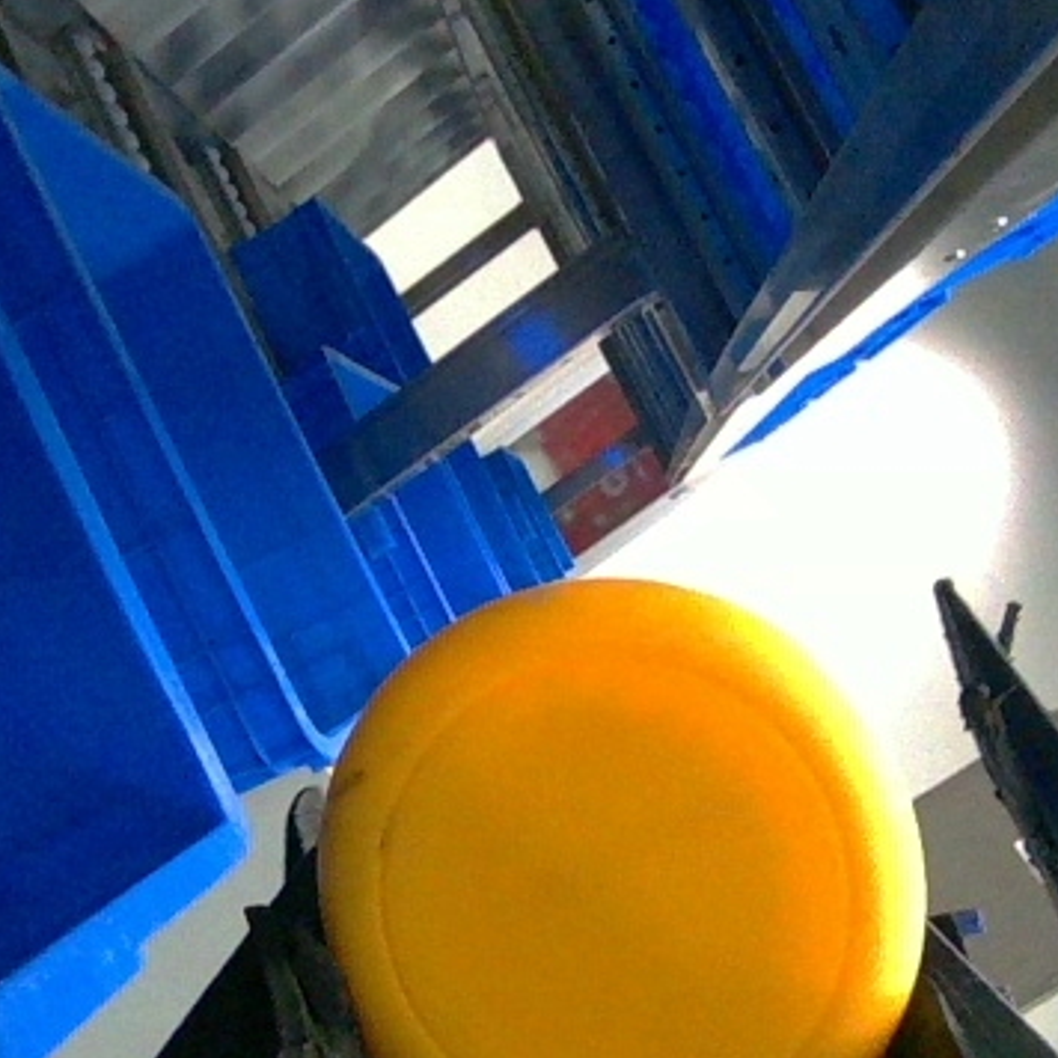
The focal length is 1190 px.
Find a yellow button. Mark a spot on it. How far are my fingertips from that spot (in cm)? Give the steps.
Where the fingertips would meet: pixel (561, 832), depth: about 10.2 cm
Yellow button: pixel (625, 884), depth: about 7.2 cm
Forward = object depth - fingertip depth = 7.2 - 10.2 = -3.0 cm
Right of the fingertips: about 0.1 cm
Down from the fingertips: about -0.3 cm
Total distance = sqrt(forward^2 + right^2 + down^2) = sqrt((-3.0)^2 + 0.1^2 + (-0.3)^2) = 3.0 cm
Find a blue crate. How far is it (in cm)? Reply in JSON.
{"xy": [257, 720], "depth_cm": 58.3}
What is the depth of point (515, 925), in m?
0.07
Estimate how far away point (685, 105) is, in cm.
79.4
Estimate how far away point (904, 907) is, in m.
0.07
